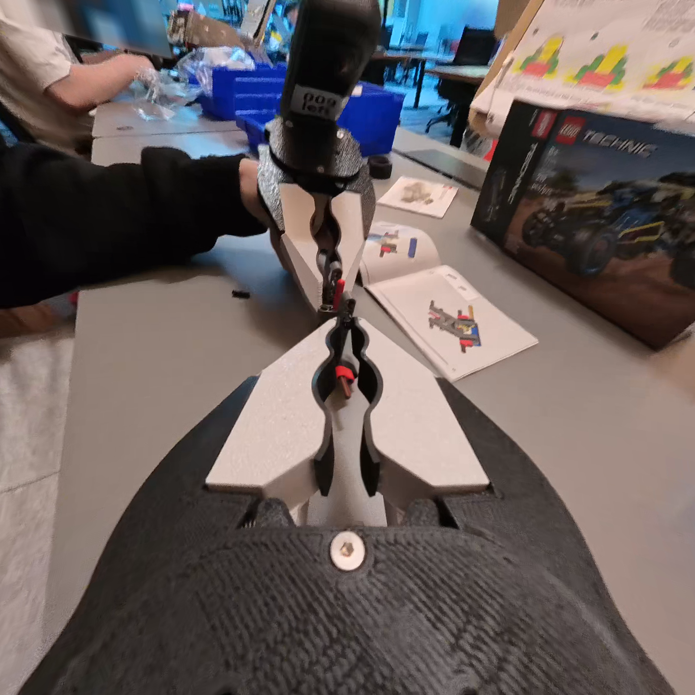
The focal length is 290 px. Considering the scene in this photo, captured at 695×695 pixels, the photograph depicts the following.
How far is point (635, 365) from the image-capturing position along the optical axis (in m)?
0.247

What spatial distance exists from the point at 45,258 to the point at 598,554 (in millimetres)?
450

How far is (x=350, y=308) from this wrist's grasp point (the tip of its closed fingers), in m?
0.024

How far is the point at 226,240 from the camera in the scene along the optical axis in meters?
0.355

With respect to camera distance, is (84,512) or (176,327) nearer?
(84,512)

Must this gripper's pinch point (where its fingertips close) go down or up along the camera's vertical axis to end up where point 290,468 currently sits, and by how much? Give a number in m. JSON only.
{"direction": "down", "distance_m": 0.042}

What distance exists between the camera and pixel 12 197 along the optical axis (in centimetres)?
23.9

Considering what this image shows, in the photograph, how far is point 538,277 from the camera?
0.335m

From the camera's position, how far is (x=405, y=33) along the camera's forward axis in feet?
15.659

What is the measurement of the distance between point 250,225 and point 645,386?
1.243ft

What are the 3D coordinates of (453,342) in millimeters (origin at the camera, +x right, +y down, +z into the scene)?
(93, -5, 254)

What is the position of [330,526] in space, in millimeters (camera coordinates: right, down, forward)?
(-9, 95, 154)

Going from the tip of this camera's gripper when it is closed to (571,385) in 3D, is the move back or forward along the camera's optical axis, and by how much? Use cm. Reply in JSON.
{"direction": "forward", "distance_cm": 7.6}

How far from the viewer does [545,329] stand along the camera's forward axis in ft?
0.895

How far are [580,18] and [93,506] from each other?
0.672 meters

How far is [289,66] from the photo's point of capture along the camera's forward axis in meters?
0.190

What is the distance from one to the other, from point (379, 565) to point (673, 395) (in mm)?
307

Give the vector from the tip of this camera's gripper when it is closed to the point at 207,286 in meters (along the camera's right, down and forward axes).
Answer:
(-0.139, -0.046, 0.138)

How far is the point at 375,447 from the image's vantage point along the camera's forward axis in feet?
0.236

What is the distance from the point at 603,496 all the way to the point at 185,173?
398mm

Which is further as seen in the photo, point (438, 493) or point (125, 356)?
point (125, 356)

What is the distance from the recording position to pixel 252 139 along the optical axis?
0.597 metres

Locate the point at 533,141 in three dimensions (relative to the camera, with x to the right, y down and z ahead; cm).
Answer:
(19.4, -21.4, 30.4)

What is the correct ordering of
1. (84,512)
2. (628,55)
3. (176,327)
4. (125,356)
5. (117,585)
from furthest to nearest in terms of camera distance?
(628,55), (176,327), (125,356), (84,512), (117,585)

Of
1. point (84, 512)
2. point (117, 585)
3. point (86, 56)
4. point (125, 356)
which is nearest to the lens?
point (117, 585)

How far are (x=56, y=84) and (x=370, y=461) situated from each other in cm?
123.8

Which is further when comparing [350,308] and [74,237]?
[74,237]
